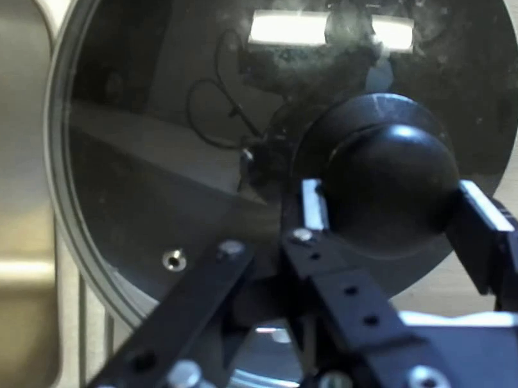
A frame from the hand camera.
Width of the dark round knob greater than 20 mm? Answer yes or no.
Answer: Yes.
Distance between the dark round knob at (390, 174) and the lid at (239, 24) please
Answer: 92 mm.
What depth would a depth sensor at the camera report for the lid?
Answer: 192 mm.
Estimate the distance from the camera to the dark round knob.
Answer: 146 mm.
